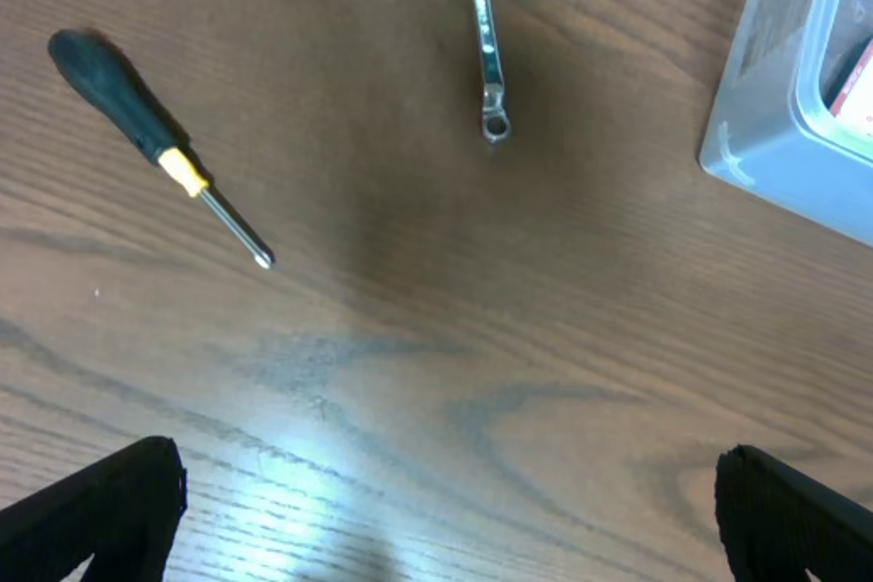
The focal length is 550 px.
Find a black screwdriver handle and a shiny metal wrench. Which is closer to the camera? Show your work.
Black screwdriver handle: pixel (88, 63), depth ~ 26.1 cm
Shiny metal wrench: pixel (494, 119), depth ~ 29.8 cm
Compare the depths: 26.1 < 29.8
Closer: black screwdriver handle
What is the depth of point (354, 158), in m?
0.289
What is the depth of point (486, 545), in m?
0.281
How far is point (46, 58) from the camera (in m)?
0.274
